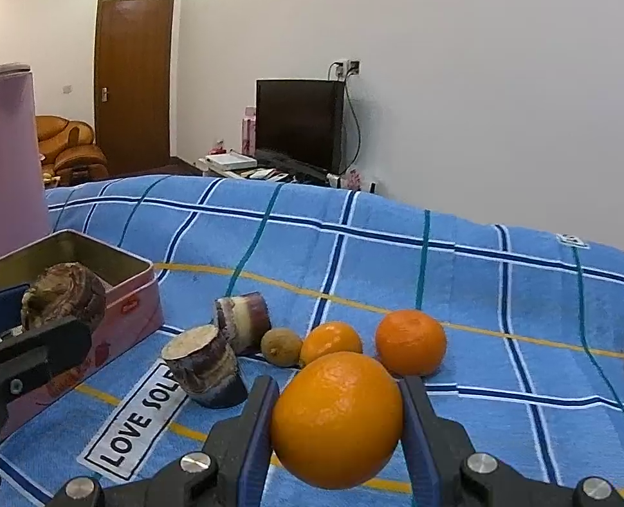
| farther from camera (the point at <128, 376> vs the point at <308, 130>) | The point at <308, 130>. |
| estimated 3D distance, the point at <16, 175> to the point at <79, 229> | 4.4 in. |
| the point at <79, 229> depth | 16.8 in. |
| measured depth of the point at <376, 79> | 64.6 in. |
